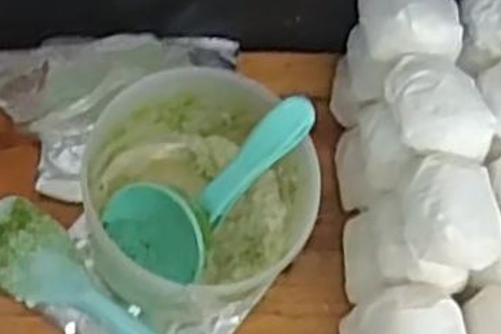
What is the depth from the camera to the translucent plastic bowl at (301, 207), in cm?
70.5
